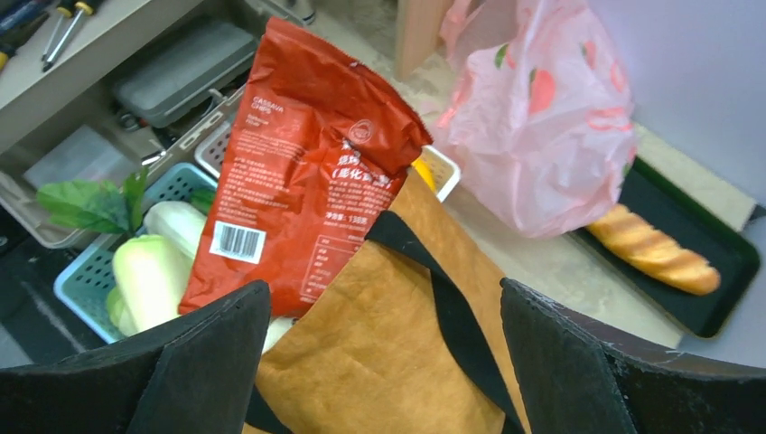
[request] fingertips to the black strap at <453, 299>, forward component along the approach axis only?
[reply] about 0.090 m
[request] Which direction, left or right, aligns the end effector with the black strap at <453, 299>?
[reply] right
